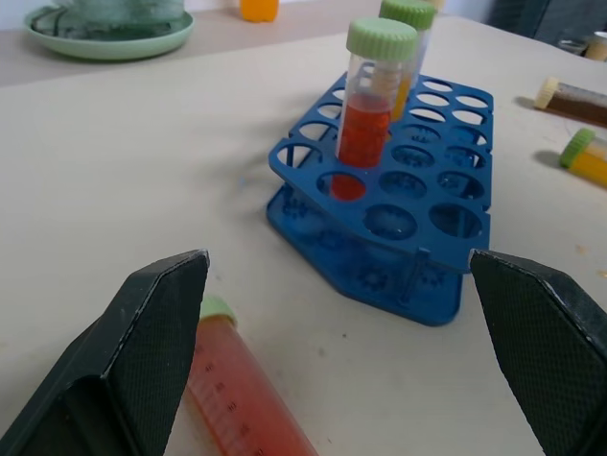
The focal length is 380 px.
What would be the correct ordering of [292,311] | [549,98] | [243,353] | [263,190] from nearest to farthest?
[243,353], [292,311], [263,190], [549,98]

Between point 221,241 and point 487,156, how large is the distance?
18.6 centimetres

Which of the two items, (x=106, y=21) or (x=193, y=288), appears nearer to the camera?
(x=193, y=288)

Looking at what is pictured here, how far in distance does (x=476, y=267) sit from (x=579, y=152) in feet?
1.004

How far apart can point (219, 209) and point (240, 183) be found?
0.031m

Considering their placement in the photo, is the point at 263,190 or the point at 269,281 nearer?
the point at 269,281

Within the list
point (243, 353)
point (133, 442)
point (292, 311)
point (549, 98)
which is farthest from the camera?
point (549, 98)

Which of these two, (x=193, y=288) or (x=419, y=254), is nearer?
(x=193, y=288)

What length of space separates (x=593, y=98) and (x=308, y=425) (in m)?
0.472

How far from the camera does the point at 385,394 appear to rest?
0.169 m

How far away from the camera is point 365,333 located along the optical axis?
194 millimetres

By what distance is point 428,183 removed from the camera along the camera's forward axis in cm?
22.1

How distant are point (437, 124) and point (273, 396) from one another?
0.748ft

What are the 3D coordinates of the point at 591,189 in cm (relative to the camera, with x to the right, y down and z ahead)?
(24.5, -3.3, 31.7)

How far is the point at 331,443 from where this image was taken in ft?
0.500

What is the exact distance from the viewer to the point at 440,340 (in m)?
0.194

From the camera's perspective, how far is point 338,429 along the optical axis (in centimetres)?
15.7

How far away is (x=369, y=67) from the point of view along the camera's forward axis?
0.614 ft

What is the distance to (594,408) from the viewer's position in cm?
6.1

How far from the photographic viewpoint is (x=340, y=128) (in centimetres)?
22.1

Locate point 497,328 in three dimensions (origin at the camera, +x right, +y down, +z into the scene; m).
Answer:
(0.045, 0.024, 0.087)

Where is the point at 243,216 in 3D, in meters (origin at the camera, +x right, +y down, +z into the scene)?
(-0.040, -0.007, 0.252)

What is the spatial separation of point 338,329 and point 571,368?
5.44 inches
